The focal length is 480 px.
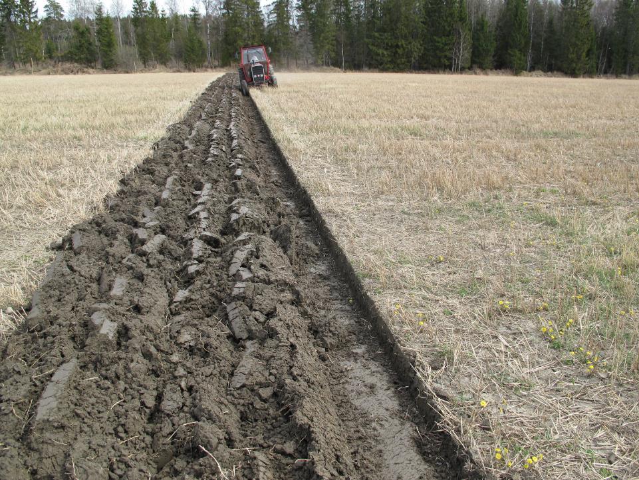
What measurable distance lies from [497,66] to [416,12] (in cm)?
1132

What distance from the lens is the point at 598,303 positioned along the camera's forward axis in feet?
10.9

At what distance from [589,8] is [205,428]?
2413 inches

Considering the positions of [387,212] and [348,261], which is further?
[387,212]

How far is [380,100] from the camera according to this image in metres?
17.2

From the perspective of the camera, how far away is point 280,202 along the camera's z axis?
5907 millimetres

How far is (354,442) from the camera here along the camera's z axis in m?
2.46

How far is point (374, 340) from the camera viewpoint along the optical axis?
3.33 metres

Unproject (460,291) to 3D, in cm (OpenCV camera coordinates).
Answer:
(106, 39, 359)

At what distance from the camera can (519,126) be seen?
11.3 m

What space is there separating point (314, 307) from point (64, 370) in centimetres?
177

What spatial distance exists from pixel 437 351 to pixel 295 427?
1014 mm

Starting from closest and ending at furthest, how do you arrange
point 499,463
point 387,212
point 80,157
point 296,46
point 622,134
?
point 499,463
point 387,212
point 80,157
point 622,134
point 296,46

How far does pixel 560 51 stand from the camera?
2033 inches

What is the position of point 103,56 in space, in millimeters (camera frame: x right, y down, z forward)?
(-27341, -23220, 60490)

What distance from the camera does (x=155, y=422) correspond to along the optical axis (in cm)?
248

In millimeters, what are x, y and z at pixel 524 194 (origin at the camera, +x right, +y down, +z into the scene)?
(2568, -565, 5971)

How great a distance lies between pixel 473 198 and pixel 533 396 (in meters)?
3.58

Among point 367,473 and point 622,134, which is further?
point 622,134

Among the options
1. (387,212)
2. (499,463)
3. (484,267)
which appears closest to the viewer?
(499,463)

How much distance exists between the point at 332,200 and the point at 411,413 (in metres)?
3.45

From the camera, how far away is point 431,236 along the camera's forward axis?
15.4 feet

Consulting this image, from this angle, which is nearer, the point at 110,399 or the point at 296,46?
the point at 110,399
